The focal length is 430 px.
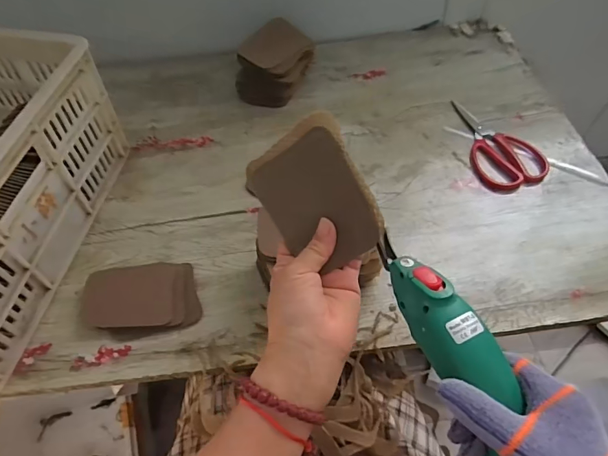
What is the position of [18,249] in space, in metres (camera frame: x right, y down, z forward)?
(-0.327, 0.024, 0.470)

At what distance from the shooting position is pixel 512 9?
0.865 metres

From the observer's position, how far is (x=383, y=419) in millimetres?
469

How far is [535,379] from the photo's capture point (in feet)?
0.961

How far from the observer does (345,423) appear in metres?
0.451

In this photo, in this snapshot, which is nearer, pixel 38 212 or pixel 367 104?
pixel 38 212

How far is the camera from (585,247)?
0.570m

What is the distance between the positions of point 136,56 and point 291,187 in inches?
23.92

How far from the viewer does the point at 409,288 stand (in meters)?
0.316

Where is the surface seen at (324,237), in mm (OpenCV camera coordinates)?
(16, 8, 351)

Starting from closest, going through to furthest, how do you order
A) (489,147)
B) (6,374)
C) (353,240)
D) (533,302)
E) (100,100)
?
(353,240) → (6,374) → (533,302) → (100,100) → (489,147)

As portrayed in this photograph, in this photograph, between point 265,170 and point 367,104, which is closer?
point 265,170

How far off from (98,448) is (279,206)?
85.0 centimetres

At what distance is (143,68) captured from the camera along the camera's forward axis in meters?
0.810

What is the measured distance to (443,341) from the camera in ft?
0.970

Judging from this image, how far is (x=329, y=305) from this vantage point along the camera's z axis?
33.1 cm

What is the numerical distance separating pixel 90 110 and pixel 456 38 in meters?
0.691

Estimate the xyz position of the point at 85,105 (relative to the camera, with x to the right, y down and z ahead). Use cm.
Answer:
(-29.5, -16.5, 56.1)

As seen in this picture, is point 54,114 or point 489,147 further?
point 489,147

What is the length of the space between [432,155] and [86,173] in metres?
0.513

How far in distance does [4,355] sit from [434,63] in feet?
2.660

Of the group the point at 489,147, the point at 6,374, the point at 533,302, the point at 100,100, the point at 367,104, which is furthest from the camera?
the point at 367,104

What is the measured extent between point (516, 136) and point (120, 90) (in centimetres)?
67.9
